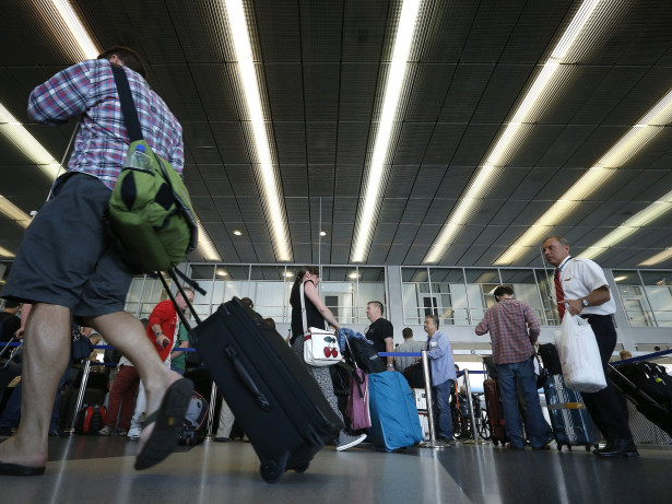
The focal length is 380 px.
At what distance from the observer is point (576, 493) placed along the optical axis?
3.60 feet

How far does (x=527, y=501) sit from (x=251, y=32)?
5.26 m

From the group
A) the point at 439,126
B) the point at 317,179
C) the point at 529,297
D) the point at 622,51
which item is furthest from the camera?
the point at 529,297

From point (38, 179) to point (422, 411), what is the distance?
29.6 feet

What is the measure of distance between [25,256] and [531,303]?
15.0 meters

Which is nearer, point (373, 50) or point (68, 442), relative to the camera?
point (68, 442)

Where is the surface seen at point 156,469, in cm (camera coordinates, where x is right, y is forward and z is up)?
(-64, 133, -78)

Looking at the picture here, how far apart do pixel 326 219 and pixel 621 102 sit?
600cm

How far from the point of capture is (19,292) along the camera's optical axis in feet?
3.47

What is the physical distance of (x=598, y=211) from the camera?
31.3 ft

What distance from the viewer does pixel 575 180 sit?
8190 mm

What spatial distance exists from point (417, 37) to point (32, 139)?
669 cm

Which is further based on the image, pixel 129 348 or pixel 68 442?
pixel 68 442

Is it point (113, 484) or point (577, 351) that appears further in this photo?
point (577, 351)

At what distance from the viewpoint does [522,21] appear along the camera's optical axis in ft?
15.6

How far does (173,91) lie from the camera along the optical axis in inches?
217

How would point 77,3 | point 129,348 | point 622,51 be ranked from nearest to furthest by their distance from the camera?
point 129,348
point 77,3
point 622,51

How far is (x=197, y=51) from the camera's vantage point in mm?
4937

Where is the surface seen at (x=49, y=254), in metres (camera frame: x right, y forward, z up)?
(-0.87, 1.11, -0.01)

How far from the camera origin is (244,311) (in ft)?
4.52

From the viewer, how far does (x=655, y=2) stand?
462cm

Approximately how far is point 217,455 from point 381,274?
1187cm

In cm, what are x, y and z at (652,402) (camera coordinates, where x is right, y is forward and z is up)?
(200, 255, -96)
